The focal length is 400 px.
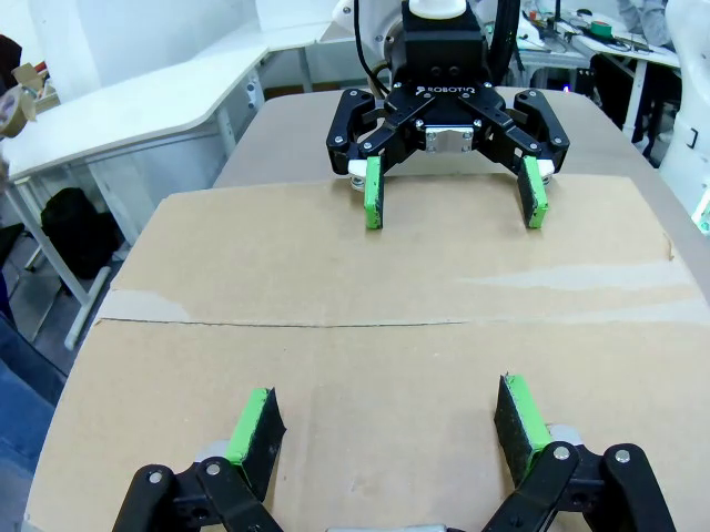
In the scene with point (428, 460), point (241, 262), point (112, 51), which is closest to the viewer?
point (428, 460)

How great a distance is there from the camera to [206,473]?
8.9 cm

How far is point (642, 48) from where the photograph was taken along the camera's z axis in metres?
1.176

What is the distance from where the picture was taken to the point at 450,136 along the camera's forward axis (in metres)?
0.239

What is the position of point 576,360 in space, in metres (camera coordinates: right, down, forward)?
(0.092, 0.037, 0.147)

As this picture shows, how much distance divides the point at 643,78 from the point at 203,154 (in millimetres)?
2163

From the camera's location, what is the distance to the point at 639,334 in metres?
0.155

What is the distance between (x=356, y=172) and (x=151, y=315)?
0.139 metres

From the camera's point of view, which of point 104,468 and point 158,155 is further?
point 158,155

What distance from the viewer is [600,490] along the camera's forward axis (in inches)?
3.10

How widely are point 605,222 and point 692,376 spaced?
0.115 metres

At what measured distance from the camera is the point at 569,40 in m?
1.332

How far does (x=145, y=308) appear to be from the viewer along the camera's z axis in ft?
0.634

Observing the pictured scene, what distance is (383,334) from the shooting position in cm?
16.8

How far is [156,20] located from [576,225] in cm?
200.9

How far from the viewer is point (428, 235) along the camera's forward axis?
0.219 meters

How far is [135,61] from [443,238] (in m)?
1.785

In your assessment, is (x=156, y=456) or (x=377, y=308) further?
(x=377, y=308)

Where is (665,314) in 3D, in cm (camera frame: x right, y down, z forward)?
(15.7, 2.1, 16.1)

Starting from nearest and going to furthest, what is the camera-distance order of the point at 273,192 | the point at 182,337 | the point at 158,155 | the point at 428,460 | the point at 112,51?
the point at 428,460, the point at 182,337, the point at 273,192, the point at 112,51, the point at 158,155

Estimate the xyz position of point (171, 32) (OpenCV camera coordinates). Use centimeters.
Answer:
(-90.5, -118.1, 159.4)

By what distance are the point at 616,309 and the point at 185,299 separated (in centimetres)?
21.7

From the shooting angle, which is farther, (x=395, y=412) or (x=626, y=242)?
(x=626, y=242)
